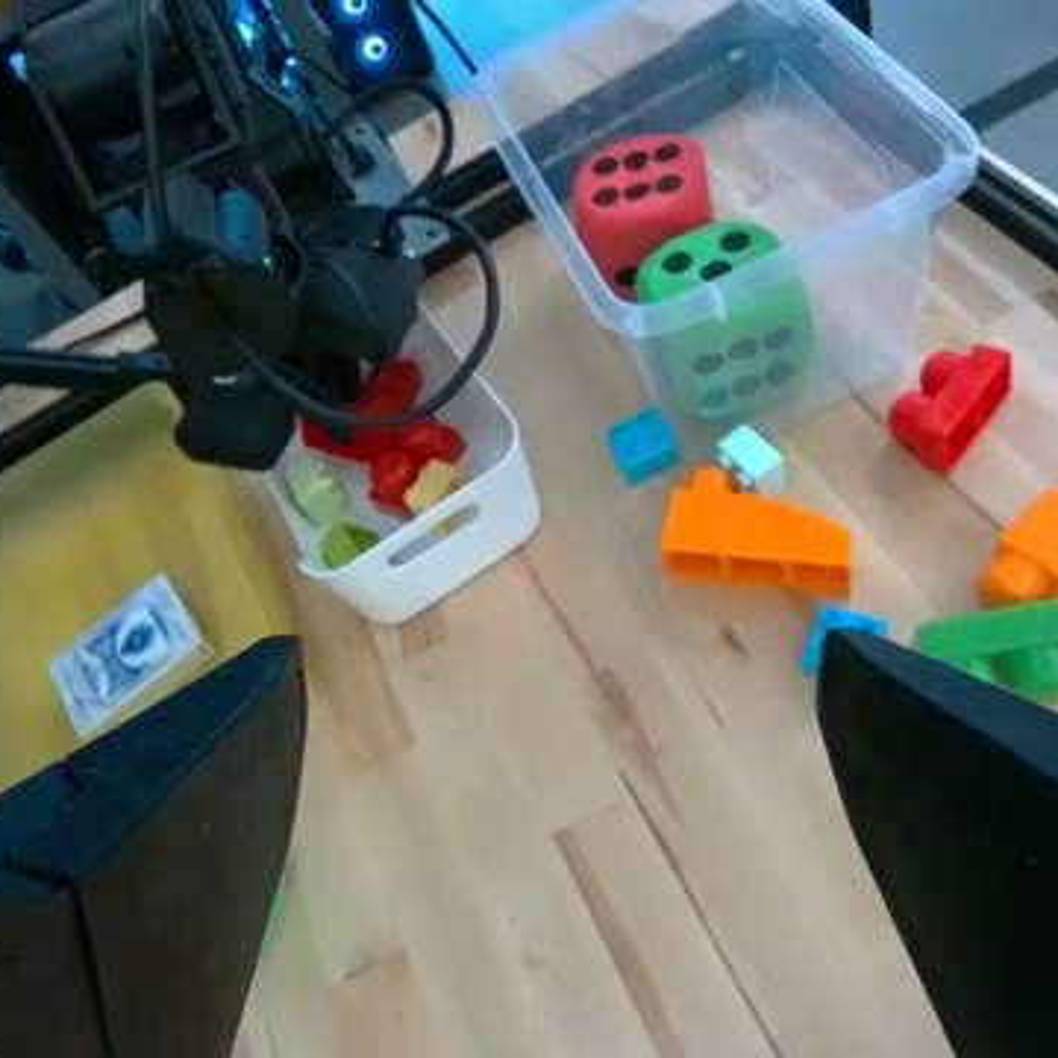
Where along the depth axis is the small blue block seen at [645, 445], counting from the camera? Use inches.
It's roughly 21.6 inches from the lens.
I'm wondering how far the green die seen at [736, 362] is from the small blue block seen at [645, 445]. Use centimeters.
Around 9.2 centimeters, point to point.
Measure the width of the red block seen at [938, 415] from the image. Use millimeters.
It's about 41 millimeters across.
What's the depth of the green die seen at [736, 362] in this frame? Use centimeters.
The green die seen at [736, 362] sits about 47.0 centimeters away.
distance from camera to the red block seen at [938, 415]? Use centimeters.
The red block seen at [938, 415] sits about 48.9 centimeters away.
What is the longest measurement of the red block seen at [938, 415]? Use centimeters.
Estimated 6.7 centimeters.
